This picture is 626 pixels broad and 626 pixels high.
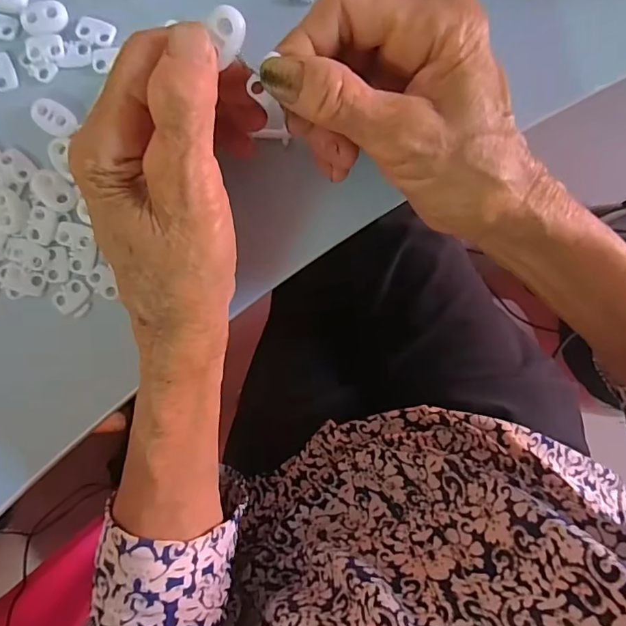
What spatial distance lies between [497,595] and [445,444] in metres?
0.122

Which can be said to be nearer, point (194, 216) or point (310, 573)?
point (194, 216)

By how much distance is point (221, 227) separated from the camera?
7.18 inches

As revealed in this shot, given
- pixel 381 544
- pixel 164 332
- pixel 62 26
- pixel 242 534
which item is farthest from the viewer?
pixel 242 534

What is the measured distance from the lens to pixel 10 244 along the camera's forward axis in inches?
9.66

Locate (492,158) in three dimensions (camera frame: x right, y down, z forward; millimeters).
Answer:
(65, -56, 179)

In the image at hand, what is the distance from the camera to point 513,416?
1.213 feet

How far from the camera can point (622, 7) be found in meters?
0.247

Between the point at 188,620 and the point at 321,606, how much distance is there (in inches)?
2.76

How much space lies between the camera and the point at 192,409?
21.8cm

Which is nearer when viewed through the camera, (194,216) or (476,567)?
(194,216)

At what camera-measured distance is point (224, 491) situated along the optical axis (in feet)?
1.045

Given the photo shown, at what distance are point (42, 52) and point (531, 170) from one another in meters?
0.235

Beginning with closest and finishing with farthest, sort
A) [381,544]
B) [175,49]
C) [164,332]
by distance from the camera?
[175,49], [164,332], [381,544]

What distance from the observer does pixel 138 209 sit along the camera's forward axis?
0.568ft

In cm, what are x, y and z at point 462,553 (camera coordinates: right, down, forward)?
(8.4, 13.4, 27.0)

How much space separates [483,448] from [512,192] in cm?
21.9

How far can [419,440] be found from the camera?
0.353m

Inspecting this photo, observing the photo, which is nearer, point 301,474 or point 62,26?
point 62,26

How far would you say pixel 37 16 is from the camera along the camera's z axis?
9.48 inches

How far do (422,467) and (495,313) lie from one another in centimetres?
15.1

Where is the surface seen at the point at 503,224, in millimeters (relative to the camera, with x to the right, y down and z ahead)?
(78, -36, 200)

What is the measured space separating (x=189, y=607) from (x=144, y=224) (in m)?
0.197
